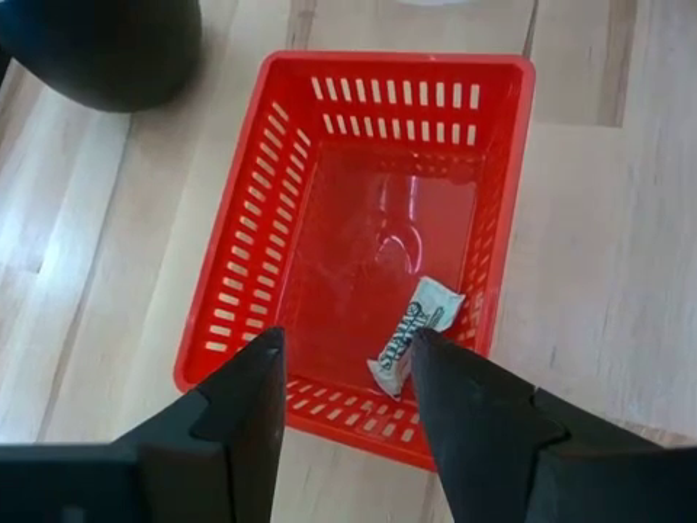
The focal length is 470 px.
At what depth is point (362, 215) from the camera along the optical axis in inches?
9.34

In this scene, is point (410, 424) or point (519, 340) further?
point (519, 340)

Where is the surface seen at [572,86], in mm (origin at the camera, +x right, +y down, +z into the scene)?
(106, -83, 233)

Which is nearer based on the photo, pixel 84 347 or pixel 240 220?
pixel 240 220

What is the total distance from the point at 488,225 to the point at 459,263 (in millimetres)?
37

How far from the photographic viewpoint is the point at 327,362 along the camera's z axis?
22.2 centimetres

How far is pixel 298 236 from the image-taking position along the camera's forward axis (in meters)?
0.241

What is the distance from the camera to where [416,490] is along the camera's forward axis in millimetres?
203

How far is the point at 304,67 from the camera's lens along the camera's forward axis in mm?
206

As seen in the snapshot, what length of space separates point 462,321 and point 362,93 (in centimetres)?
11.0

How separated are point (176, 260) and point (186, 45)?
0.401ft

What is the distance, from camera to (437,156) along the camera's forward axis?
23.5 centimetres

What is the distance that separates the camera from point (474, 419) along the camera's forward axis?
0.250 ft

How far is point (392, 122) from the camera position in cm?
22.6

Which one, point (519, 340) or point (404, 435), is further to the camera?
point (519, 340)

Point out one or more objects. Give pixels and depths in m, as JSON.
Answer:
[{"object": "red basket", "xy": [275, 160], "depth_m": 0.219}]

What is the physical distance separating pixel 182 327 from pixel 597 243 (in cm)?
20.4

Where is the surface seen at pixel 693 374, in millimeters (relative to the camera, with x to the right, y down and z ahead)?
(134, 44, 194)
